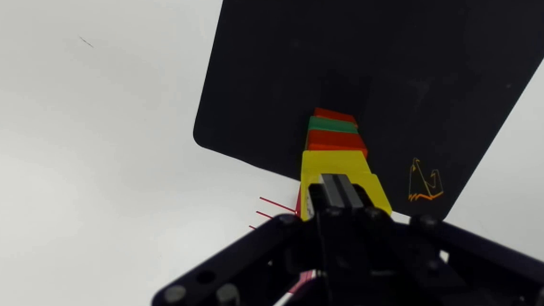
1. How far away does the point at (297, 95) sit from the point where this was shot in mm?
434
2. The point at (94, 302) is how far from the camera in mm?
600
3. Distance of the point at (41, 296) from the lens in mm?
611
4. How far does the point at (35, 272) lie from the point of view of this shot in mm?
593
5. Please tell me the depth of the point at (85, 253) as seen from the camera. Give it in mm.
565
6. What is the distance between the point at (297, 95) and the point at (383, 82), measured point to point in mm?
104
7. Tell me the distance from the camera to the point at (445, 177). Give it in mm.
450
